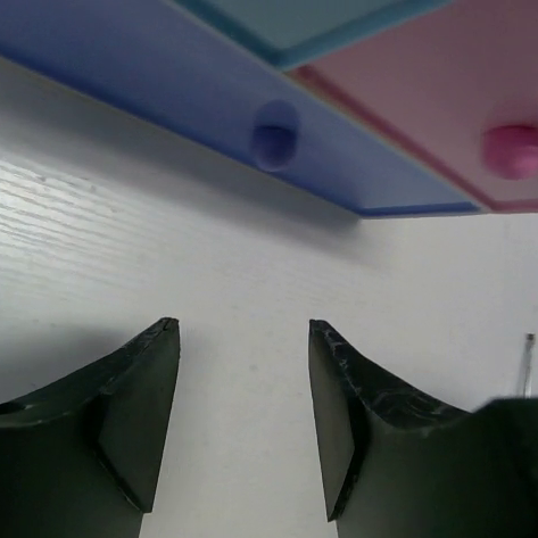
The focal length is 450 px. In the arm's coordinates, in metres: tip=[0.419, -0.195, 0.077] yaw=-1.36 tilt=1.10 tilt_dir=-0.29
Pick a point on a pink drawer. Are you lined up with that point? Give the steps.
Pink drawer: at (476, 67)
Going straight down, the gripper lands at: (149, 316)
Error right in the picture ≈ 0.024 m
Error up in the picture ≈ 0.072 m
Picture right, in the arm's axes = (cos(yaw), sin(yaw)) = (cos(-1.36), sin(-1.36)) = (0.209, -0.978)
Picture up, in the arm's axes = (-sin(yaw), cos(yaw)) = (0.978, 0.209)
Move = error right * picture right + error up * picture up = 0.024 * (0.209, -0.978) + 0.072 * (0.978, 0.209) = (0.075, -0.008) m
New position = tip + move = (0.419, -0.195) + (0.075, -0.008) = (0.494, -0.203) m
Length of the move = sqrt(0.075^2 + (-0.008)^2) = 0.075 m
Lined up (within 0.02 m)? 0.075 >= 0.02, so no
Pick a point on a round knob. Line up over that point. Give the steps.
Round knob: at (513, 148)
Going straight down, the gripper lands at: (149, 316)
Error right in the picture ≈ 0.059 m
Error up in the picture ≈ 0.058 m
Picture right, in the arm's axes = (cos(yaw), sin(yaw)) = (cos(-1.36), sin(-1.36)) = (0.209, -0.978)
Picture up, in the arm's axes = (-sin(yaw), cos(yaw)) = (0.978, 0.209)
Move = error right * picture right + error up * picture up = 0.059 * (0.209, -0.978) + 0.058 * (0.978, 0.209) = (0.069, -0.046) m
New position = tip + move = (0.419, -0.195) + (0.069, -0.046) = (0.488, -0.241) m
Length of the move = sqrt(0.069^2 + (-0.046)^2) = 0.083 m
Lined up already (within 0.02 m)? 0.083 >= 0.02, so no
